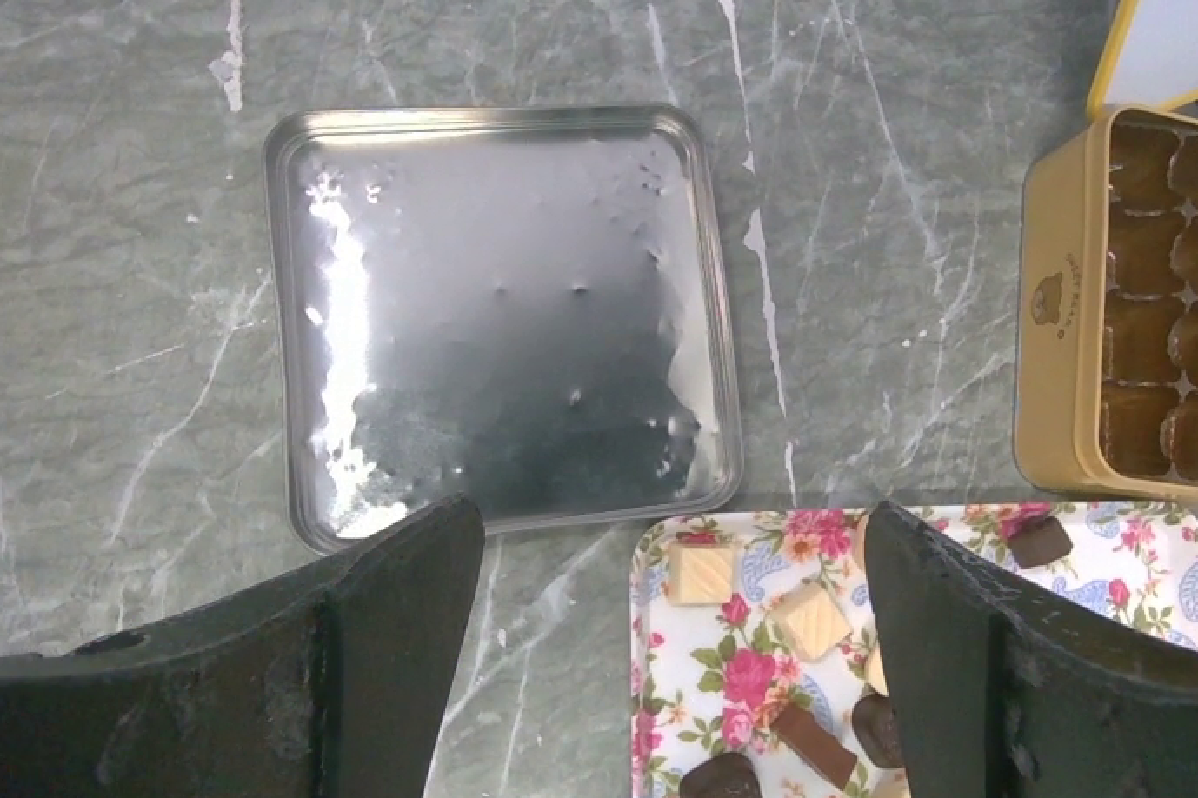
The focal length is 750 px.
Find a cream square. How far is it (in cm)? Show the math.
Pixel: (807, 612)
Endpoints: (792, 591), (828, 648)
Apparent span = √((828 − 792)² + (648 − 591)²) = 67 px
Actual span ≈ 2.9 cm
Distance = focal length × actual span / apparent span = 750 × 2.9 / 67 = 32.5 cm
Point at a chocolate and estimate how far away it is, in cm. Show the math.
Pixel: (812, 743)
Endpoints: (780, 713), (849, 777)
Apparent span = √((849 − 780)² + (777 − 713)²) = 94 px
Actual span ≈ 4.2 cm
Distance = focal length × actual span / apparent span = 750 × 4.2 / 94 = 33.5 cm
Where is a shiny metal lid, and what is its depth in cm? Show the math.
Pixel: (499, 256)
Endpoints: (281, 335), (725, 303)
Apparent span = √((725 − 281)² + (335 − 303)²) = 445 px
Actual span ≈ 19.0 cm
Distance = focal length × actual span / apparent span = 750 × 19.0 / 445 = 32.0 cm
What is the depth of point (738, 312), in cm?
35.6
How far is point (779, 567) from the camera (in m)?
0.341
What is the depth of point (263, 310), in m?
0.307
